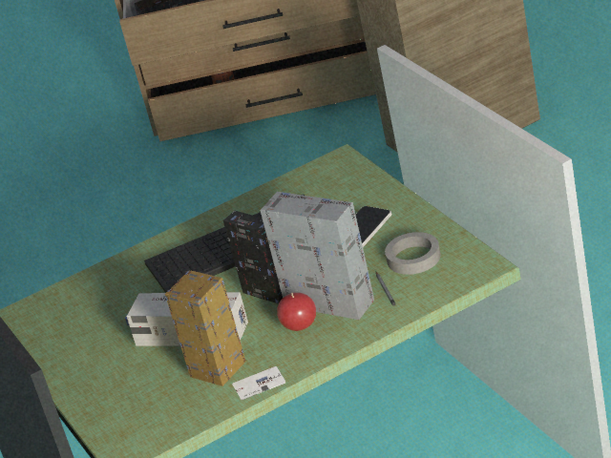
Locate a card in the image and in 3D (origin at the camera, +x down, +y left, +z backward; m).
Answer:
[259,383], at (0.275, 0.082, -3.042)

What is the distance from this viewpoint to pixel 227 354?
305.1 cm

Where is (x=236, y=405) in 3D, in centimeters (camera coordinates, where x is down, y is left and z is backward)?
(31.0, 12.2, -300.5)

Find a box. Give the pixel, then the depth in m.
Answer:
(252, 256), 3.193 m

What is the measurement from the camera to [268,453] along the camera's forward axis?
3838 mm

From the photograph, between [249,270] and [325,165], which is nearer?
[249,270]

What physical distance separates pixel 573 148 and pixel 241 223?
1698mm

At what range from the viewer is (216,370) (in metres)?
3.038

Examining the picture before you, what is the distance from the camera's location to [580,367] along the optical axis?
3409 millimetres

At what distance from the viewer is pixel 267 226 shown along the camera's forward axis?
10.211 ft

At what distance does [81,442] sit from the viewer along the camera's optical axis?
3.022 metres

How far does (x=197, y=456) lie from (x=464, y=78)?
1337 mm

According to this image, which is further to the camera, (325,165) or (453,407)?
(453,407)

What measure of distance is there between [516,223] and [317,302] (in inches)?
18.70

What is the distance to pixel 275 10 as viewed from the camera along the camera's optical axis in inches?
186.96

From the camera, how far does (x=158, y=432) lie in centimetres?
298.5

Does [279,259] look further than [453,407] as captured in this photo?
No

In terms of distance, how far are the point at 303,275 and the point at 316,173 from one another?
49.2 centimetres

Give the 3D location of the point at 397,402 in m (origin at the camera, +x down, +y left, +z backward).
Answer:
(0.395, -0.210, -3.895)
